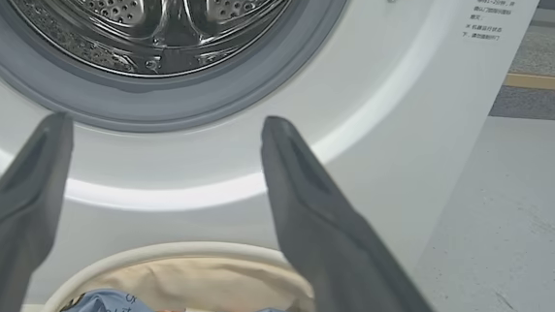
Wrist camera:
distance camera to the cream basket seen at (146, 267)	47.8 centimeters
measured depth of the white washing machine seen at (438, 127)	44.8 centimeters
3D distance between the cream basket seen at (146, 267) and pixel (530, 286)	67.0 centimeters
pixel (283, 309) depth estimate	52.3 centimeters
pixel (549, 187)/pixel (175, 173) farther from lens	pixel (549, 187)
pixel (530, 286) camera depth	86.7 centimeters
pixel (518, 295) observed depth	84.7 centimeters
